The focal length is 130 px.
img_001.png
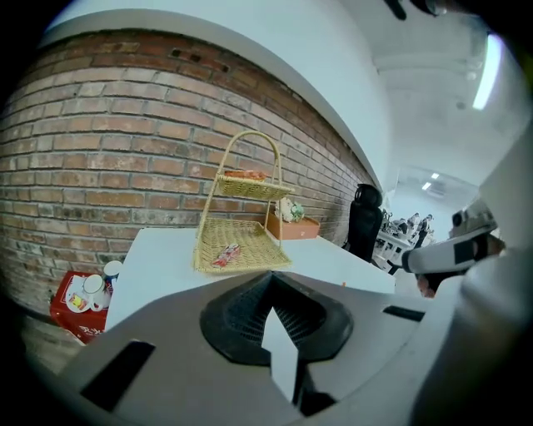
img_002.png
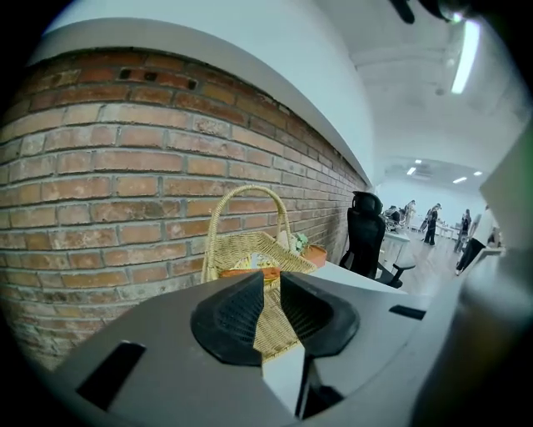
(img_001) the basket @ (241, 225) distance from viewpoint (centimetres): 47.3
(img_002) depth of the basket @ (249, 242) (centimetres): 31.8
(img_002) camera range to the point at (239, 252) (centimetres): 28.9
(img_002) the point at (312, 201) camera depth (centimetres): 73.7
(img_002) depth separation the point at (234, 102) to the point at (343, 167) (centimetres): 72.4
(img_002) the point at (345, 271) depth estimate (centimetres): 52.1
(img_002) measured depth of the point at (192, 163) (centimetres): 29.0
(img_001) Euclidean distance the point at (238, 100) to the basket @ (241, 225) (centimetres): 48.6
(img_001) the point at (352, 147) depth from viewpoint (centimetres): 86.9
